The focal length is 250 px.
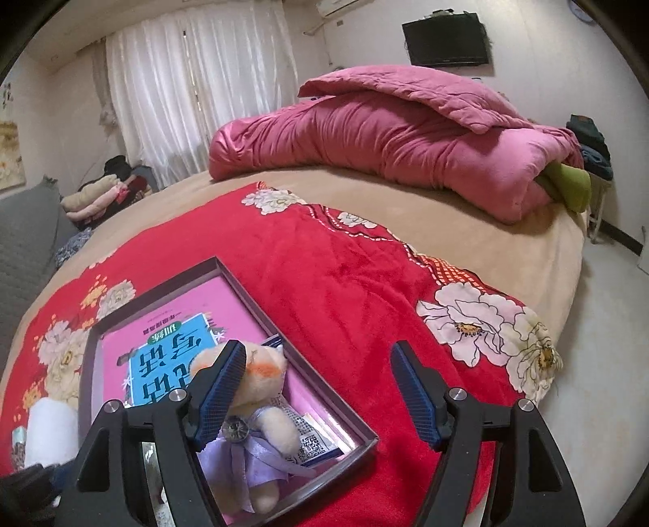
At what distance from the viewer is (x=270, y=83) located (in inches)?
89.98

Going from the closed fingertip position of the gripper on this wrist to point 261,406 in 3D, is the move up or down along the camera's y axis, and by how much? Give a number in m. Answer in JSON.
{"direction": "down", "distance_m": 0.034}

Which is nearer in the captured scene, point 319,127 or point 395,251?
point 395,251

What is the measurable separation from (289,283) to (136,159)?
2731 mm

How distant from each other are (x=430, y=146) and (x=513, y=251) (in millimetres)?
248

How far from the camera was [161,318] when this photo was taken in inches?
10.80

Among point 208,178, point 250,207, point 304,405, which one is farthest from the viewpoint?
point 208,178

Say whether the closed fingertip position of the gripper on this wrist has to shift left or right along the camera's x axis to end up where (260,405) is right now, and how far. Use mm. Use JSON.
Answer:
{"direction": "left", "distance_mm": 34}

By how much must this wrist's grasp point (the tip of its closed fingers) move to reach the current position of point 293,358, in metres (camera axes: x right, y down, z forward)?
(-0.021, 0.026, 0.056)

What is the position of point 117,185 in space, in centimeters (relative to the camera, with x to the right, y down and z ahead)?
(-151.1, -68.4, 131.3)

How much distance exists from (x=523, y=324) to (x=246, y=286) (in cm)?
31.1

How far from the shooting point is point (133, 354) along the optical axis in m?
0.226

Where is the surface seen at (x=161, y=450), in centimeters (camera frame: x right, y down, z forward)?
(-4.3, 4.7, 4.5)

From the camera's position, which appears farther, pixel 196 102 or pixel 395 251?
pixel 196 102

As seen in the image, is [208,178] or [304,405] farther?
[208,178]

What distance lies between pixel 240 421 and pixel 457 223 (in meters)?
0.381

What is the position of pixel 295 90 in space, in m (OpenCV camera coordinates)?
(-0.312, -2.358, 2.502)

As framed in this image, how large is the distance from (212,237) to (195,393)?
17.45 inches

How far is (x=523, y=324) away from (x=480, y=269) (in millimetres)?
90

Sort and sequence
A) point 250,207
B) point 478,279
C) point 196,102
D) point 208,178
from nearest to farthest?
point 478,279
point 250,207
point 208,178
point 196,102

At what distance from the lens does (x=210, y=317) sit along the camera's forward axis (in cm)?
26.4

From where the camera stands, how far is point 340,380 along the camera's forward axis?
0.577 ft

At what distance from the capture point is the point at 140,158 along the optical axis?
1878 millimetres

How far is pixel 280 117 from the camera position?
2.829 ft

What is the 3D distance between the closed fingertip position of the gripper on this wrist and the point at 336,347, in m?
0.073

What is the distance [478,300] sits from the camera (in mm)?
212

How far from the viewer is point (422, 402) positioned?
7.3cm
